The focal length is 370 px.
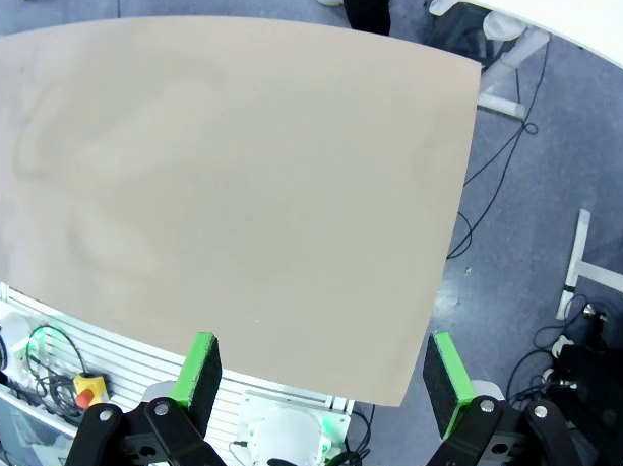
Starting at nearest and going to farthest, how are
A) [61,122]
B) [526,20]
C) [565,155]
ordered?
1. [526,20]
2. [61,122]
3. [565,155]

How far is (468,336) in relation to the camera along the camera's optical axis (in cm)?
143.6

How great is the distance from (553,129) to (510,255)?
591 mm

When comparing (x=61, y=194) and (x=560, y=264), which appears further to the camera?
(x=560, y=264)

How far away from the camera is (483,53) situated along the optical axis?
4.255 feet

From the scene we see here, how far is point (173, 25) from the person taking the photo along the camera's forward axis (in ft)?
1.83

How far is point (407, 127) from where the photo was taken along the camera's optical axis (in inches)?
21.11

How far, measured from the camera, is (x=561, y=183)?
1.33 m

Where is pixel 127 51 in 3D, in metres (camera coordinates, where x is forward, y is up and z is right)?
(0.567, 0.341, -0.340)

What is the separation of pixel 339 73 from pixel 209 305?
43.0 cm

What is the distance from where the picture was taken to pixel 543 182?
1.34 metres

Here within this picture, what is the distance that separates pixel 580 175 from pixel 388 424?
1.43 meters

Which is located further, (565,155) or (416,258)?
(565,155)

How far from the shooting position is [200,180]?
57.4cm

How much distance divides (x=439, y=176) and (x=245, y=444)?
0.68 meters

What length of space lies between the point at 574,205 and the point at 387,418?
4.185ft

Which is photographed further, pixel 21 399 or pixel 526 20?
pixel 21 399

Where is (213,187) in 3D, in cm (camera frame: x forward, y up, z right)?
(57.3, 7.4, -15.6)

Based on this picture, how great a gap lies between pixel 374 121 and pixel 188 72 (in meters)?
0.32

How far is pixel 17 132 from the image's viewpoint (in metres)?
0.61

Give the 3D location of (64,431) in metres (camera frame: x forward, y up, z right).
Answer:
(0.749, -0.547, -0.691)

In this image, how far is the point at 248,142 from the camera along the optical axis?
0.56 meters

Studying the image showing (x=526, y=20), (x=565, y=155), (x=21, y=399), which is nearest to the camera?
(x=526, y=20)
